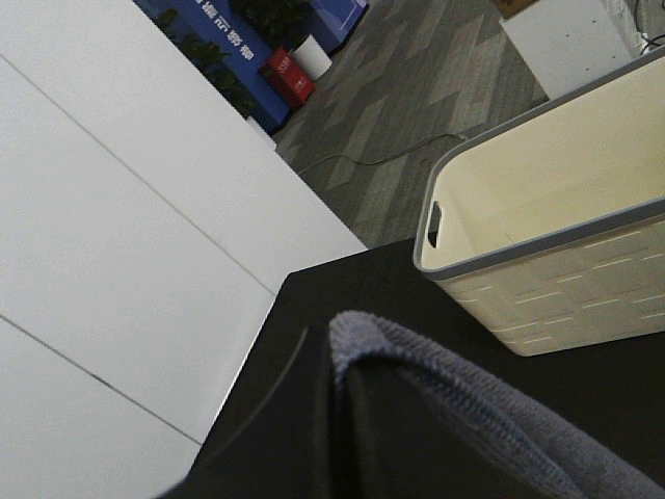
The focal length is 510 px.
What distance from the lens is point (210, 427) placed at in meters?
1.036

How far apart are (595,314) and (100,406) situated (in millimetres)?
798

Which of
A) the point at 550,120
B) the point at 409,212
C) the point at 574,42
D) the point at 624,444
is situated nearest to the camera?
the point at 624,444

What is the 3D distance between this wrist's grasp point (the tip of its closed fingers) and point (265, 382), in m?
0.944

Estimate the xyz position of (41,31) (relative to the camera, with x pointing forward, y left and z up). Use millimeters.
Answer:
(1097, 613, 414)

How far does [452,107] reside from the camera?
8.876 feet

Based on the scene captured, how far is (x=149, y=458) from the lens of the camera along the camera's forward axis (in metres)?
0.926

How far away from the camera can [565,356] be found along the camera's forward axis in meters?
0.635

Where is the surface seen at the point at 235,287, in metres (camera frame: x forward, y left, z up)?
(1.209, 0.224, -0.143)

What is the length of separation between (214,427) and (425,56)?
299.3 centimetres

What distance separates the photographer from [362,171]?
2966 millimetres

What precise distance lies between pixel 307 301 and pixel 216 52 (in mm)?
3729

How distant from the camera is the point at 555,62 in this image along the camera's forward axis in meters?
1.880

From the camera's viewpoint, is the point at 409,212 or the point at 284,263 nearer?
the point at 284,263

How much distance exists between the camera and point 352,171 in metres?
3.057

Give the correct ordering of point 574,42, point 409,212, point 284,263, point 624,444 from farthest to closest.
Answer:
1. point 409,212
2. point 574,42
3. point 284,263
4. point 624,444

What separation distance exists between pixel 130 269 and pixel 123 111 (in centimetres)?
38.0

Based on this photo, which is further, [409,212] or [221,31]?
[221,31]

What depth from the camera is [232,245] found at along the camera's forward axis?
125.9 cm

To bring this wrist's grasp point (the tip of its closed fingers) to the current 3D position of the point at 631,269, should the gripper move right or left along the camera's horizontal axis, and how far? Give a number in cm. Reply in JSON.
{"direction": "right", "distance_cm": 30.8}

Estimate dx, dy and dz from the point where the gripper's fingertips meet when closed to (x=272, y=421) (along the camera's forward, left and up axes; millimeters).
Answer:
(-43, 9, 2)

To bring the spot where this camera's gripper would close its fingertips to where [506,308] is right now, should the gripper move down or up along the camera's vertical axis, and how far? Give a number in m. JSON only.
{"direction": "down", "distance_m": 0.066}

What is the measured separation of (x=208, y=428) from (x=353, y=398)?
104.7 cm

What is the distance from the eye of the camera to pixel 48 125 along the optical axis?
3.402ft

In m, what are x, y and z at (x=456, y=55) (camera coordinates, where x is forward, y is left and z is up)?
(3.118, -0.763, 1.035)

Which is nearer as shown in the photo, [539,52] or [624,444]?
[624,444]

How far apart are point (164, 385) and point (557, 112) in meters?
0.831
